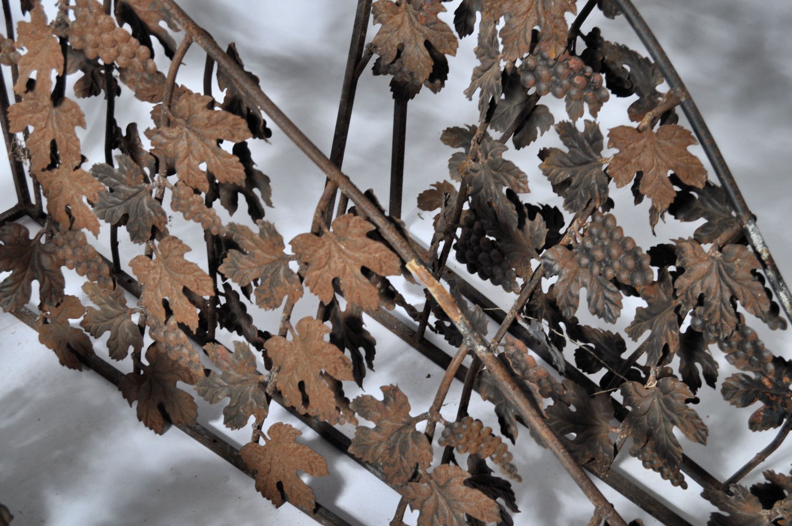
Depth estimate for the vertical metal rod seen at (x=208, y=204), please.
(A) 0.79 meters
(B) 1.22 meters
(B) 1.22 meters
What's the camera's distance to the metal grape leaf seen at (x=345, y=261)?
(A) 0.23 meters
(B) 1.11 meters
(C) 0.66 meters
(D) 0.39 meters
(B) 1.11 meters
When you look at this picture and think about how far things are from the camera, which would you say is nearer, the iron bar seen at (x=397, y=156) or the rusted metal leaf seen at (x=661, y=425)?
(A) the rusted metal leaf
(B) the iron bar
(A) the rusted metal leaf
How far does point (x=509, y=128) lie from the point of view of this shot?
(A) 1.24 meters
(B) 0.38 meters
(C) 0.57 meters
(D) 0.84 meters
(A) 1.24 meters
Depth estimate for point (x=87, y=410), please.
(A) 0.78 meters
(B) 0.44 meters
(C) 1.38 meters
(C) 1.38 meters
Point (x=593, y=340) is how far from the camera?
(A) 2.22 meters
(B) 1.32 meters
(B) 1.32 meters
Less than 2 meters between the lens and point (x=170, y=343)?
(A) Yes
(B) No
(A) Yes
